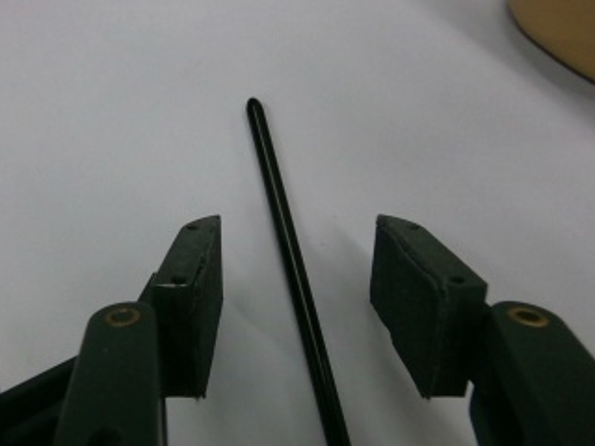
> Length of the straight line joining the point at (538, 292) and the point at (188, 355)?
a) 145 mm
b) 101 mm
b
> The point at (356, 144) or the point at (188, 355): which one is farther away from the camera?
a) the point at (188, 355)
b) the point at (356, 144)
b
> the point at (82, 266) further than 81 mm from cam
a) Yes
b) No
a
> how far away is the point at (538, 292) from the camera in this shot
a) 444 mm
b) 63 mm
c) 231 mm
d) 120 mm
d
